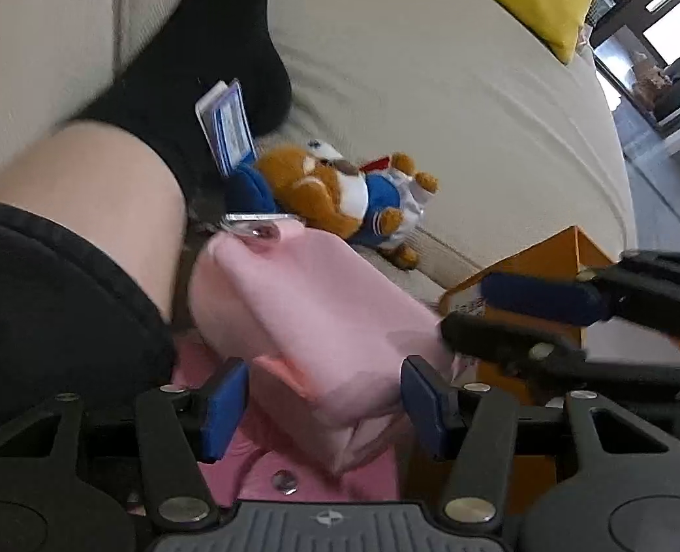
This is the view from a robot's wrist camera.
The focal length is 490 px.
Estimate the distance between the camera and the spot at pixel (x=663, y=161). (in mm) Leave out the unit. 2015
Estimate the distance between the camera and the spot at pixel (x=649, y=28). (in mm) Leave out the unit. 2435
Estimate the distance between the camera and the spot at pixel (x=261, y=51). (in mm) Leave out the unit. 289
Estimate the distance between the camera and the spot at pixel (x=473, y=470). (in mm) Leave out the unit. 71
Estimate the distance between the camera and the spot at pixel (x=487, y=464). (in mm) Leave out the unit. 73
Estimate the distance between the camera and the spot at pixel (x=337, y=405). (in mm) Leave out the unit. 149
